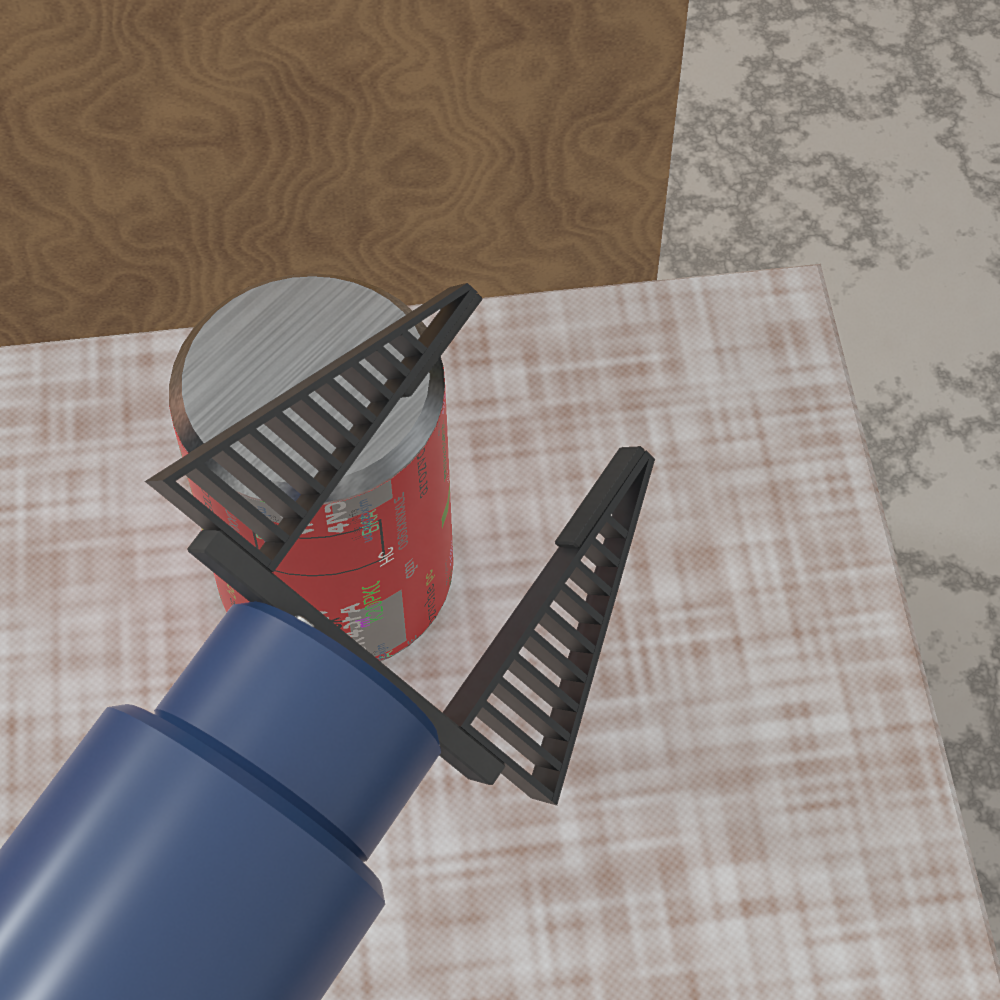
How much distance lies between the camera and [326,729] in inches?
15.65

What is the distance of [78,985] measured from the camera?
0.370 metres

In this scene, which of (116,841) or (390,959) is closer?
(116,841)

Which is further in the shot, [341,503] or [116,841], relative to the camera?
[341,503]

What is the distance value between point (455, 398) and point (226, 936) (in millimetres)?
297

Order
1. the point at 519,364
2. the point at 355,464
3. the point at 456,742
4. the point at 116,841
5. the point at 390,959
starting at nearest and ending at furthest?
the point at 116,841, the point at 456,742, the point at 355,464, the point at 390,959, the point at 519,364

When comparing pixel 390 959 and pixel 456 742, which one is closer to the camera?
pixel 456 742

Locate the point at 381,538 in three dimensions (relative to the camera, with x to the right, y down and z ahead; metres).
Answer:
(-0.032, 0.010, 0.532)

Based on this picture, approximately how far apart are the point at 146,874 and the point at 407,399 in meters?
0.176

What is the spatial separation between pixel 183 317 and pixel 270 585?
0.700 m

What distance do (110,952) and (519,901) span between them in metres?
0.208

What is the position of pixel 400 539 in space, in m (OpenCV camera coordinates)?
(-0.027, 0.011, 0.540)

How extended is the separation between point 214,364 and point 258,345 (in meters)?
0.013

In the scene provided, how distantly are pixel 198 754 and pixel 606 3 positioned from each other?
61.5cm

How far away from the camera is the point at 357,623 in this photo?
56.8 cm

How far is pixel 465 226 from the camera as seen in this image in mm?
1053

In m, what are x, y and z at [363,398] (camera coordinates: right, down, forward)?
(-0.036, -0.027, 0.517)

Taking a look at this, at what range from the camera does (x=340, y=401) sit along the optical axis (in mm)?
427

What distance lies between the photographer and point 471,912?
22.05 inches

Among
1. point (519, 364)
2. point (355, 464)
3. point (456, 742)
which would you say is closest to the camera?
point (456, 742)

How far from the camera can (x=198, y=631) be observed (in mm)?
605

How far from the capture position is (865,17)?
5.139 ft

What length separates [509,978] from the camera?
0.550m
